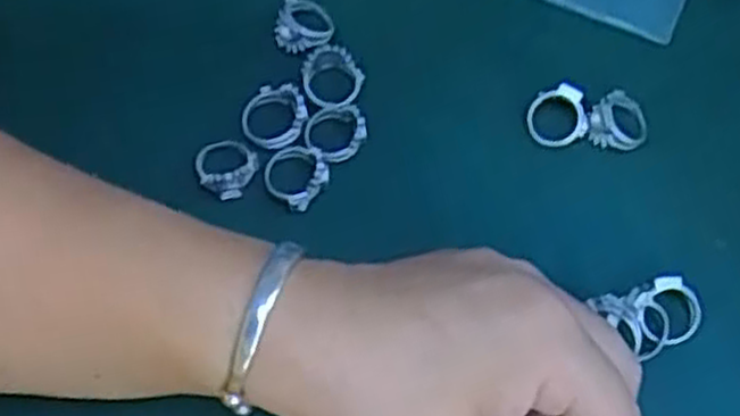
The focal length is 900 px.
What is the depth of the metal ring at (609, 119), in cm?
32.3
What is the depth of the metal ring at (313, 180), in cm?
31.7
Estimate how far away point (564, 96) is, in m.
0.321
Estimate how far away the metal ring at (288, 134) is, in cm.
32.3
